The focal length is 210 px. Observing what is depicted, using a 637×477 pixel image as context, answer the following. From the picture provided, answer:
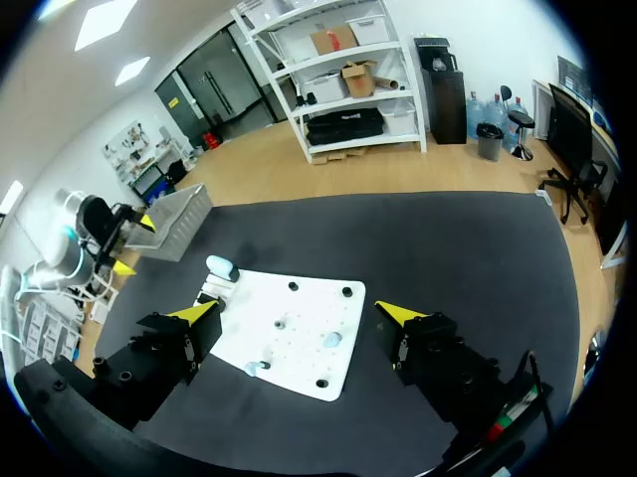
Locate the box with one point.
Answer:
(180, 211)

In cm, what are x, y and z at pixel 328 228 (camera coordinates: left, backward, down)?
(-4.1, -36.5, -0.7)

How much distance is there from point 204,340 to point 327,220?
32.0cm

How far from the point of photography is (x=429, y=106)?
1509mm

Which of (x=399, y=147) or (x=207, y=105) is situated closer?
(x=399, y=147)

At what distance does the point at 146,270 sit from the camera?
20.57 inches

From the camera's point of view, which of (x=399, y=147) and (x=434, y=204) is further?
(x=399, y=147)

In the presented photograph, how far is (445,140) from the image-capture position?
1522 millimetres

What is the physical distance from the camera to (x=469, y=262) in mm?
223

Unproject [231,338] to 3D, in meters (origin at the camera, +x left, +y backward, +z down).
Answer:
(0.114, -0.281, 0.164)

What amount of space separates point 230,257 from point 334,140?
5.850ft

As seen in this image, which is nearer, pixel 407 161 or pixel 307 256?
pixel 307 256

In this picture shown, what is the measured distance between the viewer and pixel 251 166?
2609mm

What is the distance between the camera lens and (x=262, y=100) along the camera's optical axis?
328.2 centimetres

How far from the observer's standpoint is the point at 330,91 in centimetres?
143.9

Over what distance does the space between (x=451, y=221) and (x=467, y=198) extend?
0.225 feet

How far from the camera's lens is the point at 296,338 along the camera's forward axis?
0.822 feet

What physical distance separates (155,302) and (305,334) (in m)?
0.408
